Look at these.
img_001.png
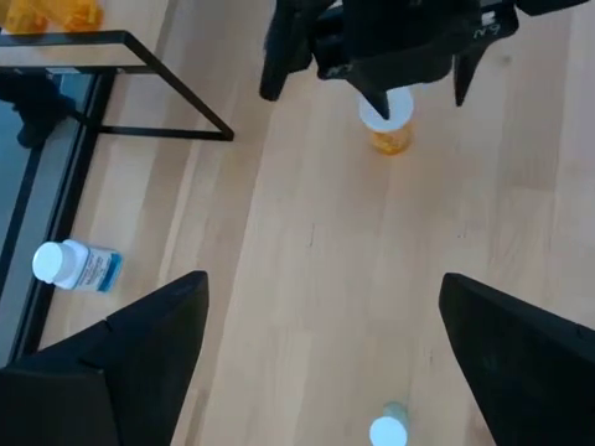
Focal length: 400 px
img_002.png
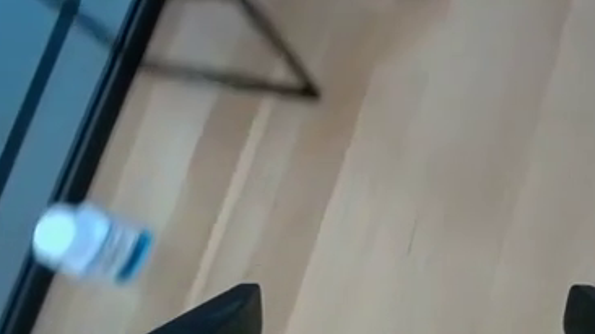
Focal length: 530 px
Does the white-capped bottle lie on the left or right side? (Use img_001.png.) Left.
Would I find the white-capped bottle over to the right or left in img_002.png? Left.
